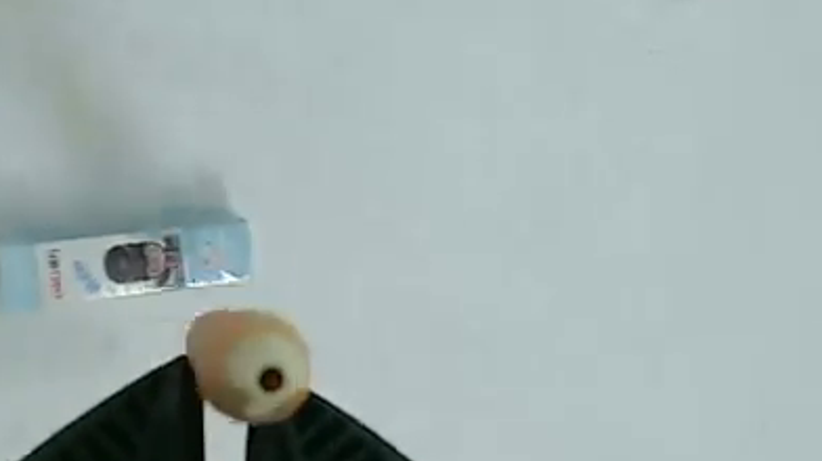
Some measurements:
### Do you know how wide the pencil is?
About 0.016 m

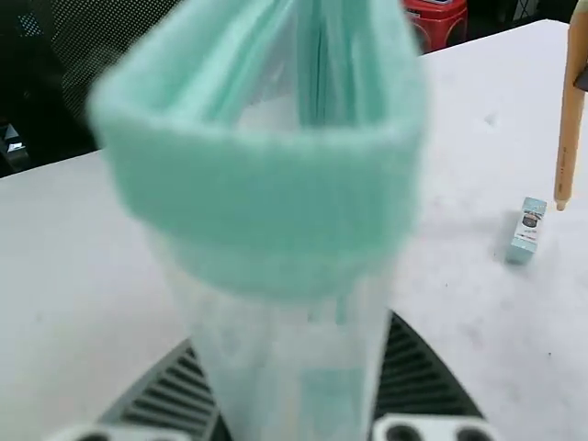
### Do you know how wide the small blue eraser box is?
About 0.015 m

